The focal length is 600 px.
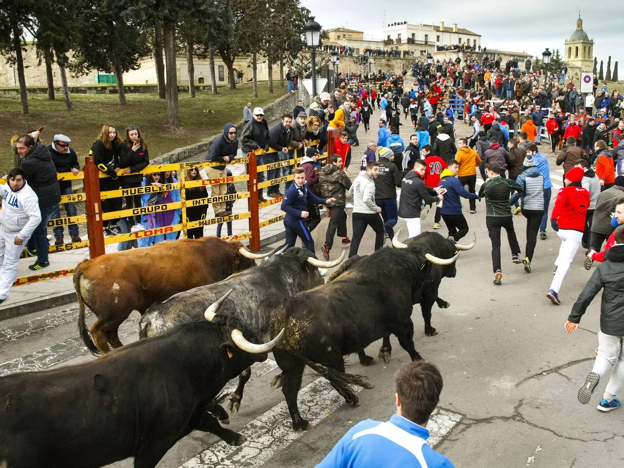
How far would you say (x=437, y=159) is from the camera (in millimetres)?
12170

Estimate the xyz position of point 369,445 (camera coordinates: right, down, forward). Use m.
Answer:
(0.26, 0.95, 2.70)

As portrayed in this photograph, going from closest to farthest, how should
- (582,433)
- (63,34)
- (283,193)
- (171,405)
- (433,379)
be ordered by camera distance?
(433,379) → (171,405) → (582,433) → (283,193) → (63,34)

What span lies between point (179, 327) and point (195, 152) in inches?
644

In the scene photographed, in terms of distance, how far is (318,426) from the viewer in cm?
550

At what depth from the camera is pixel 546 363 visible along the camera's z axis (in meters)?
6.63

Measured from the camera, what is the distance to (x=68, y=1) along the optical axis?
66.7 feet

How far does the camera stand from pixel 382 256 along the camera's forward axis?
652 cm

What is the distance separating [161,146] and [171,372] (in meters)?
17.3

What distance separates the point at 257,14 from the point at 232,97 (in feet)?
17.7

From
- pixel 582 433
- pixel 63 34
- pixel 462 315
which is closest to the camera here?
pixel 582 433

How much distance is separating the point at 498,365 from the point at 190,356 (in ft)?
12.0

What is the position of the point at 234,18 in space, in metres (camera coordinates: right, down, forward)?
(-4.97, -13.88, 38.58)

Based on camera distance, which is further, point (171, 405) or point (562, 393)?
point (562, 393)

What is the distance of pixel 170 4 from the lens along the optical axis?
67.5 feet

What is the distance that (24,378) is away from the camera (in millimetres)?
3888

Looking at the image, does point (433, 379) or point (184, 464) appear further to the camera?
point (184, 464)

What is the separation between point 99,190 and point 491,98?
30.3m

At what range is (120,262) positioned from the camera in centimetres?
656

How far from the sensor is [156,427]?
4270 mm

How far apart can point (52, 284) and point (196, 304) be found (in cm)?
451

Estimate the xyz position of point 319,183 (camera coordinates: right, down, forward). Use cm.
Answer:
(14, -91, 1077)
